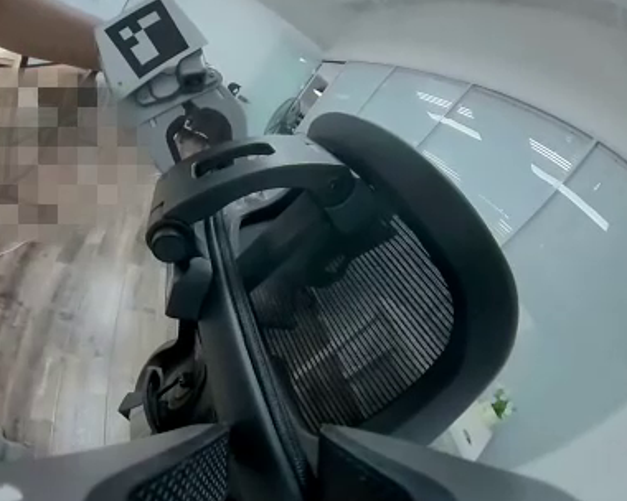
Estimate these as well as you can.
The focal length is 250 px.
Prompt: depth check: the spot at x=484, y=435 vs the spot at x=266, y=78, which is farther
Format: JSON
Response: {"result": "spot at x=266, y=78"}

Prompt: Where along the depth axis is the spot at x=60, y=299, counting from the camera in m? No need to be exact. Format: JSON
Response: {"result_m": 0.8}

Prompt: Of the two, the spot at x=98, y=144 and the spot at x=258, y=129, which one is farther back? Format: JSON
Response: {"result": "spot at x=258, y=129"}

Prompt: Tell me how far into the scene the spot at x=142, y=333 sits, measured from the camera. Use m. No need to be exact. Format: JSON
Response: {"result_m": 1.0}

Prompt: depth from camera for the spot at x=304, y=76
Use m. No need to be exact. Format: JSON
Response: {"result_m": 4.0}

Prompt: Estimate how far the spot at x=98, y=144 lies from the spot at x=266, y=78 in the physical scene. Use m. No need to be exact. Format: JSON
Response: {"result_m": 2.8}

